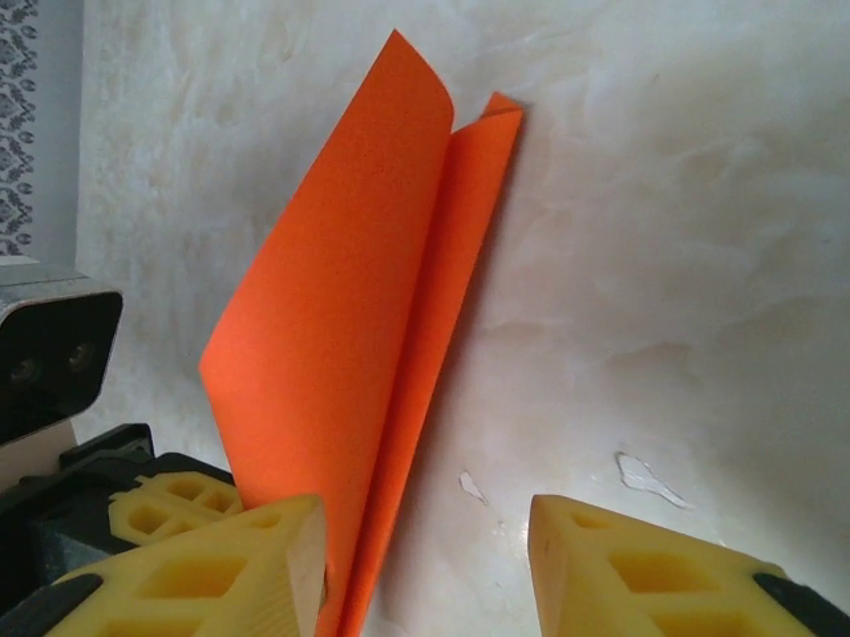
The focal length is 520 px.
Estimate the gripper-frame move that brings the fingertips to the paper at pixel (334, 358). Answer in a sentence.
The three-part move needed to put the fingertips on the paper at pixel (334, 358) is 0.9 inches left, 0.3 inches up and 1.7 inches forward.
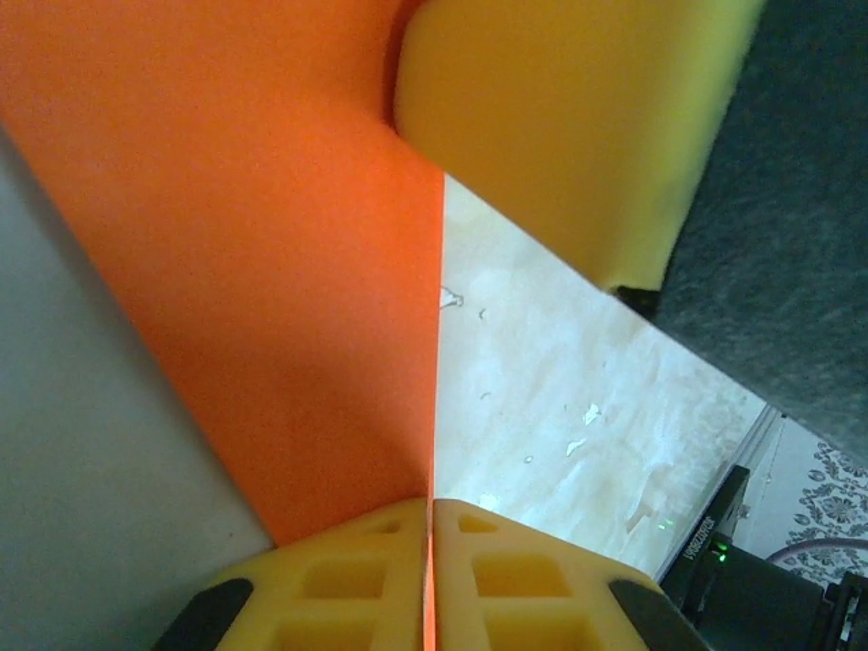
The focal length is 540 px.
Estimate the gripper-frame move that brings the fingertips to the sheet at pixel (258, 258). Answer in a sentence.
The three-part move needed to put the fingertips on the sheet at pixel (258, 258) is 0.7 inches left, 2.1 inches up and 0.5 inches back.
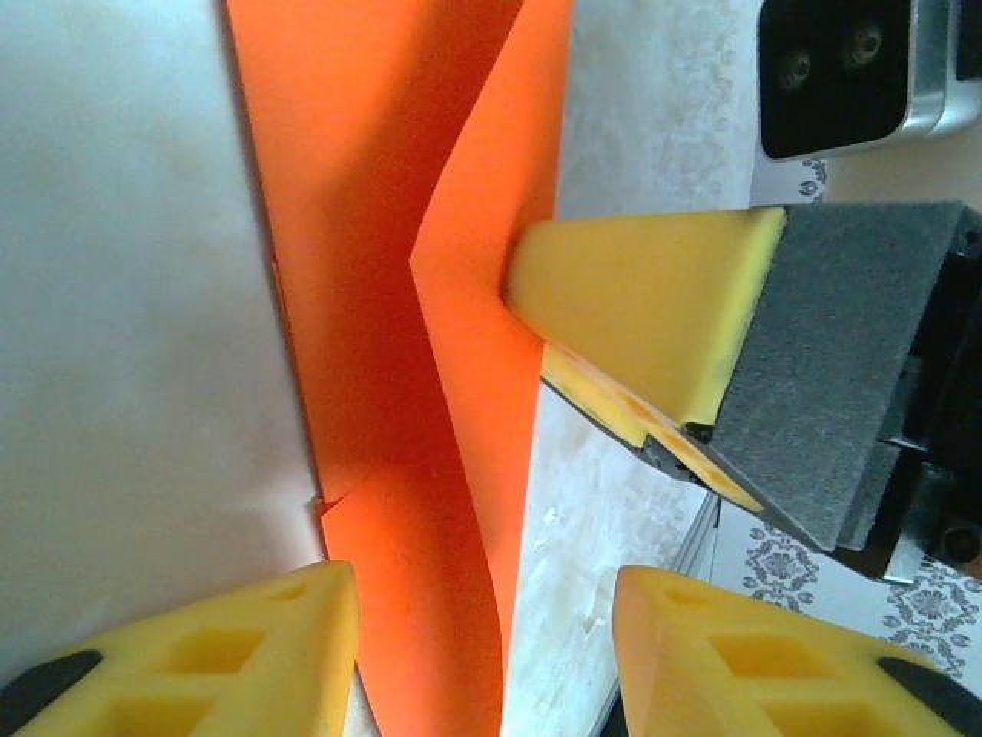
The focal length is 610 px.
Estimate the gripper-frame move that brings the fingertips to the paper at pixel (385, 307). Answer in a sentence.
The three-part move needed to put the fingertips on the paper at pixel (385, 307) is 0.7 inches left, 1.5 inches up and 1.0 inches forward.
